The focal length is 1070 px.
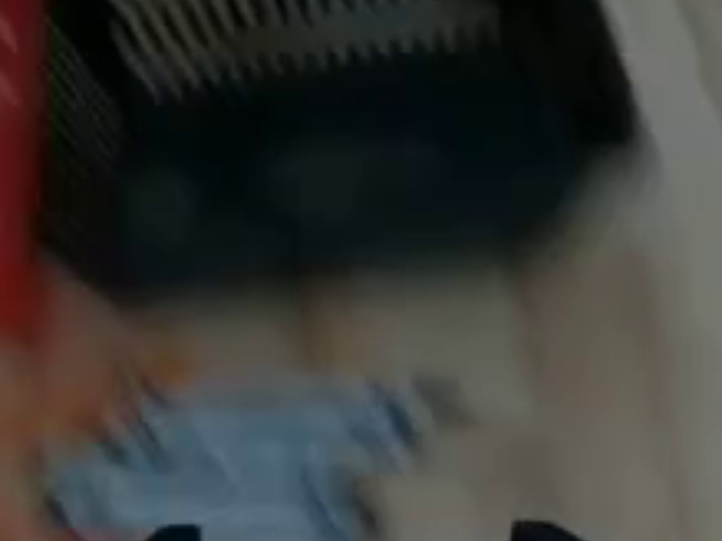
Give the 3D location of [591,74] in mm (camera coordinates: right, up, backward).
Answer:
(57, 48, -280)

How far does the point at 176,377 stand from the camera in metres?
0.30

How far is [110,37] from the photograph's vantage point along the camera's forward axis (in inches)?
13.44

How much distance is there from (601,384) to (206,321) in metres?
0.11

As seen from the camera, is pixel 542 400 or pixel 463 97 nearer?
pixel 542 400

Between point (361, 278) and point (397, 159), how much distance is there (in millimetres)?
41

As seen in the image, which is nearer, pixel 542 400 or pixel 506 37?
pixel 542 400

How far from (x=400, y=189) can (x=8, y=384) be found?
128 millimetres

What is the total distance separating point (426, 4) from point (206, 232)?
0.10 m

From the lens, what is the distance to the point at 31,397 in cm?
29.7

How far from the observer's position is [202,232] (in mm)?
319

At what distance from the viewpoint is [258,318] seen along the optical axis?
0.31 m

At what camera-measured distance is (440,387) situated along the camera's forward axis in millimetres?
290

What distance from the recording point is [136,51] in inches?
13.59

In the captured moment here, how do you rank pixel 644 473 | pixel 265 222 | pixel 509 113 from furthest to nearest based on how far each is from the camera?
pixel 509 113 > pixel 265 222 > pixel 644 473

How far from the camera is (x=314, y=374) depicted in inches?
11.61

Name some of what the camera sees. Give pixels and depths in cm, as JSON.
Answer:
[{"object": "black basket", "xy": [328, 70], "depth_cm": 35.2}]

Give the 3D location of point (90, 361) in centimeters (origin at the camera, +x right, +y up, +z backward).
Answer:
(-7.8, -2.6, -30.2)
